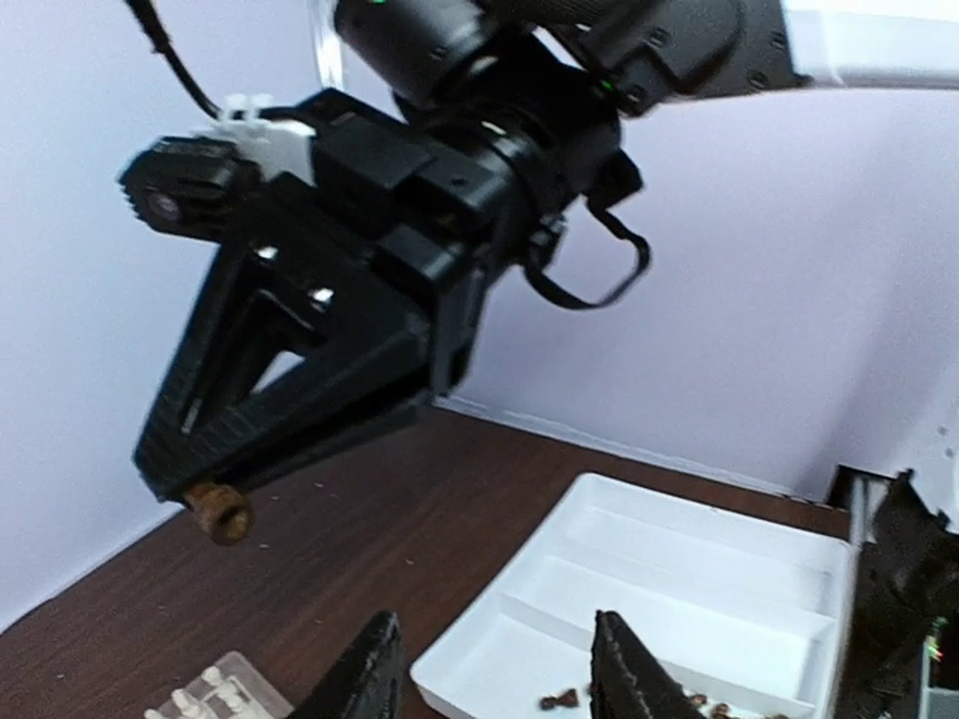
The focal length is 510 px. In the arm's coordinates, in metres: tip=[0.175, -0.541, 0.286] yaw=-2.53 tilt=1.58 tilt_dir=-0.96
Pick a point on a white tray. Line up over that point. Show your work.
White tray: at (737, 599)
Spot straight below the gripper: below the picture
Offset right in the picture ~ 0.172 m
Offset up in the picture ~ 0.183 m
Picture right, in the arm's axes = (cos(yaw), sin(yaw)) = (cos(-2.53), sin(-2.53)) = (-0.819, -0.574)
Picture up, in the arm's axes = (-sin(yaw), cos(yaw)) = (0.574, -0.819)
Move = offset right * picture right + offset up * picture up = 0.172 * (-0.819, -0.574) + 0.183 * (0.574, -0.819) = (-0.036, -0.249) m
Target = tip + move = (0.175, -0.541) + (-0.036, -0.249) = (0.139, -0.790) m
Length of the move = sqrt((-0.036)**2 + (-0.249)**2) = 0.252 m
Lined up to begin with (within 0.02 m)? 0.252 >= 0.02, so no
